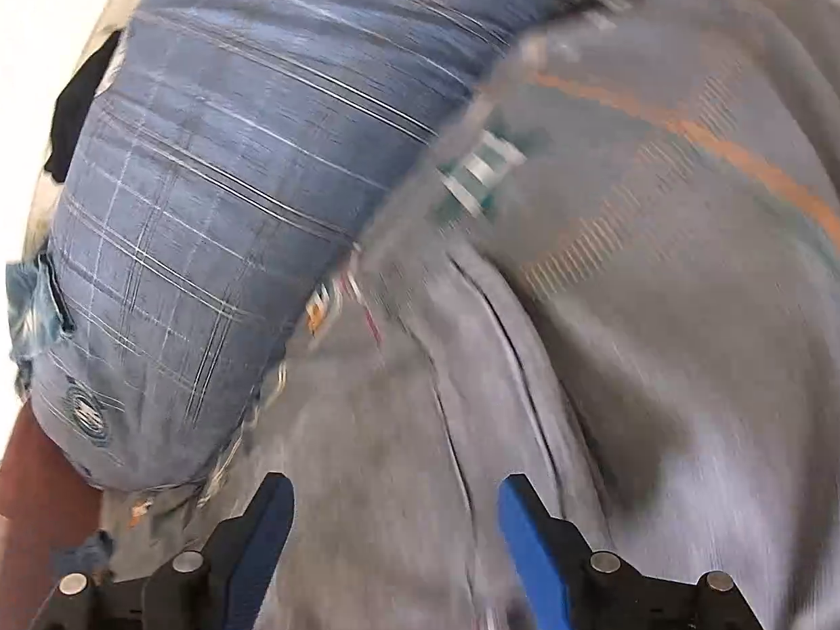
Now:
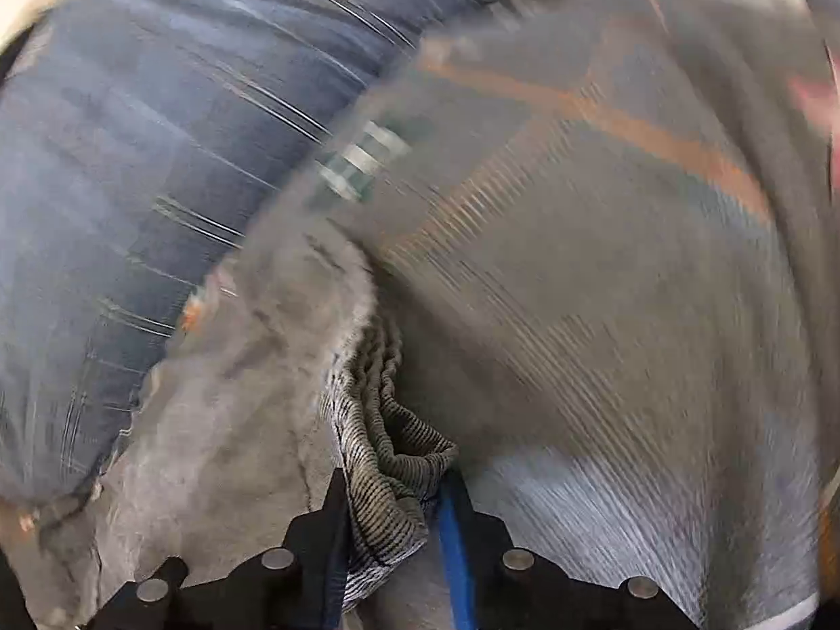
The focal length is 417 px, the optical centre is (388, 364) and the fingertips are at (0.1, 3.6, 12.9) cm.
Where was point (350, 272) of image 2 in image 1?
[496, 297]
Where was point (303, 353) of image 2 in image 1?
[456, 371]
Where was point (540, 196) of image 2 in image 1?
[665, 224]
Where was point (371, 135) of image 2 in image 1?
[490, 147]
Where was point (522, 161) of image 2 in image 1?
[643, 185]
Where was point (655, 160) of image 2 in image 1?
[765, 195]
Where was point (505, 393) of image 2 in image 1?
[643, 419]
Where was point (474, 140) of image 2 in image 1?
[593, 158]
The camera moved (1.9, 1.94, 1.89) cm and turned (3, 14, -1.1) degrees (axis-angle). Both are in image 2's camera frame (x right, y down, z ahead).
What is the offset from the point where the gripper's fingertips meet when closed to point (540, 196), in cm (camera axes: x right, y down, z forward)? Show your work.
In image 1: (665, 224)
Lens distortion: too large to triangulate
Depth ≈ 15.3 cm
Right of the camera ≈ 6.2 cm
Down from the camera ≈ -6.9 cm
From the fingertips = (right, down, depth) − fingertips = (6.2, -6.9, 15.3) − (0.1, 3.6, 12.9) = (6.1, -10.5, 2.4) cm
Would the fingertips close on that exact spot? no
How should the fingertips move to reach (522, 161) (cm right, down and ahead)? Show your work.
In image 1: (643, 185)
Lens distortion: too large to triangulate
Depth ≈ 16.6 cm
Right of the camera ≈ 6.1 cm
Down from the camera ≈ -9.2 cm
From the fingertips = (right, down, depth) − fingertips = (6.1, -9.2, 16.6) − (0.1, 3.6, 12.9) = (6.0, -12.8, 3.7) cm
Would the fingertips close on that exact spot? no
